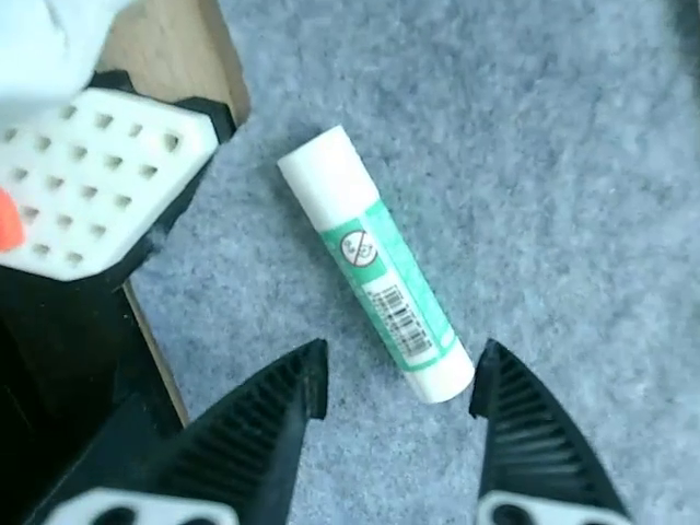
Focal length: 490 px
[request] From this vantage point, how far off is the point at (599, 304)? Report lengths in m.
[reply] 0.149 m
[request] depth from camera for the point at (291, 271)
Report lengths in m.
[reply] 0.148 m
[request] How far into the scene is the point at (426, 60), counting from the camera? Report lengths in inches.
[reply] 5.1 in
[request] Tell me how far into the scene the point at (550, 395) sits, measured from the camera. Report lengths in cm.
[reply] 10.2 cm
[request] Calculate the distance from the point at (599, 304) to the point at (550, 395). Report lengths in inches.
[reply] 2.3 in
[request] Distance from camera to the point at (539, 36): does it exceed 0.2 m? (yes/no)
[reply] No
